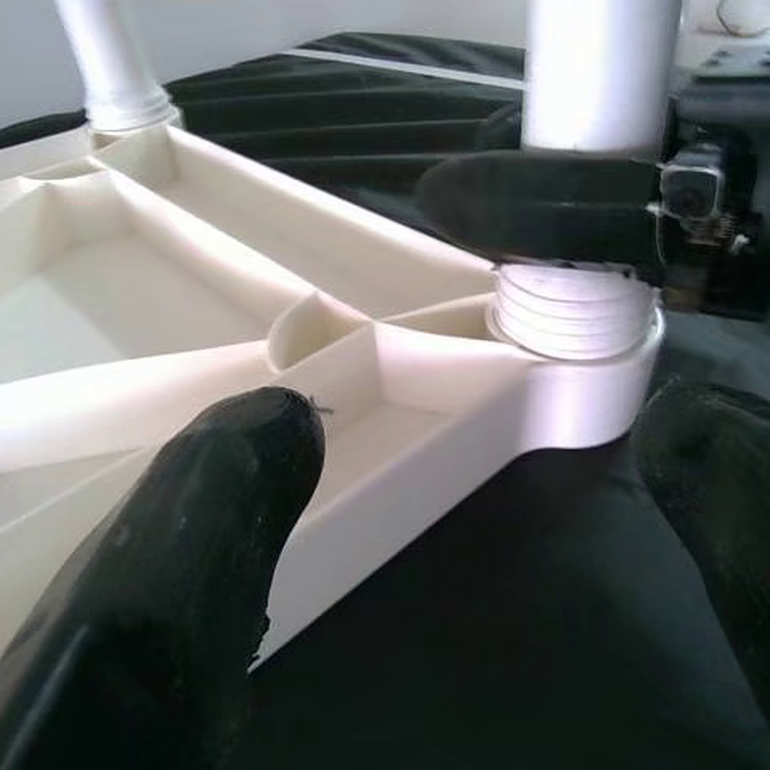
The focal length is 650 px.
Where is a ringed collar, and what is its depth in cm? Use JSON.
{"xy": [576, 305], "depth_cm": 18.2}
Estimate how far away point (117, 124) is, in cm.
38.7
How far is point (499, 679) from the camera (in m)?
0.158
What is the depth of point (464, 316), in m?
0.212
